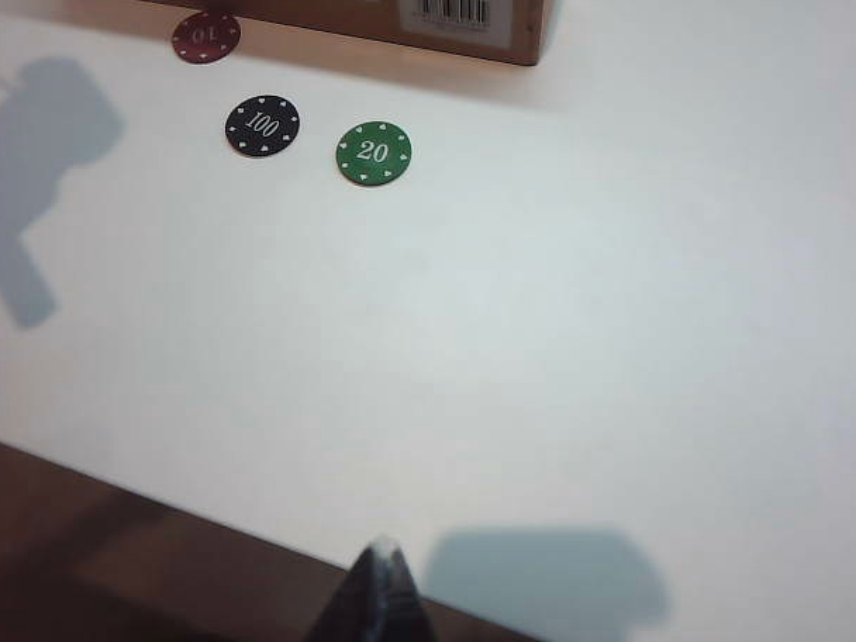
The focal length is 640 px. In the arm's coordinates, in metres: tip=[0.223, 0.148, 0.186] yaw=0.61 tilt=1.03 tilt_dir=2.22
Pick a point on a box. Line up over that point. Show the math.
Box: pixel (482, 11)
Spot straight below the gripper: (449, 600)
Offset right in the picture: about 0.015 m
Offset up in the picture: about 0.266 m
Picture right, in the arm's axes = (cos(yaw), sin(yaw)) = (cos(0.61), sin(0.61)) = (0.820, 0.573)
Picture up, in the arm's axes = (-sin(yaw), cos(yaw)) = (-0.573, 0.820)
Move = offset right * picture right + offset up * picture up = 0.015 * (0.820, 0.573) + 0.266 * (-0.573, 0.820) = (-0.140, 0.227) m
New position = tip + move = (0.223, 0.148) + (-0.140, 0.227) = (0.083, 0.375) m
Distance to move = sqrt((-0.140)^2 + 0.227^2) = 0.267 m
Lined up before moving (within 0.02 m)? 0.267 >= 0.02, so no
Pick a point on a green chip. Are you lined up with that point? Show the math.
Green chip: pixel (375, 148)
Spot straight below the gripper: (449, 600)
Offset right in the picture: about -0.040 m
Offset up in the picture: about 0.208 m
Picture right, in the arm's axes = (cos(yaw), sin(yaw)) = (cos(0.61), sin(0.61)) = (0.820, 0.573)
Picture up, in the arm's axes = (-sin(yaw), cos(yaw)) = (-0.573, 0.820)
Move = offset right * picture right + offset up * picture up = -0.040 * (0.820, 0.573) + 0.208 * (-0.573, 0.820) = (-0.152, 0.148) m
New position = tip + move = (0.223, 0.148) + (-0.152, 0.148) = (0.071, 0.296) m
Distance to move = sqrt((-0.152)^2 + 0.148^2) = 0.212 m
Lined up (within 0.02 m)? 0.212 >= 0.02, so no
